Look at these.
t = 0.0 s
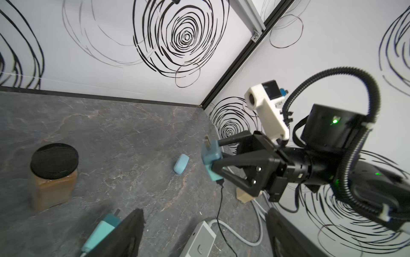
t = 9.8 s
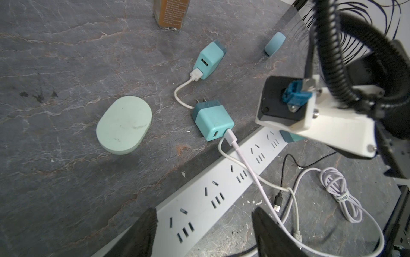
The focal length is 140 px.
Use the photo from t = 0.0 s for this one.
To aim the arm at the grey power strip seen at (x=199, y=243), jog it 0.8 centimeters to the left and 24.6 centimeters down.
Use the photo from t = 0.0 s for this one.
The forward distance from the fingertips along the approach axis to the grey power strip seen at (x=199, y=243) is 10.7 centimeters.
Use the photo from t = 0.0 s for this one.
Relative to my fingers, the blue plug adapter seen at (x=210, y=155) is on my right.
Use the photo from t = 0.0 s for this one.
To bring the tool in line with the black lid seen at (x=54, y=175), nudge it left.
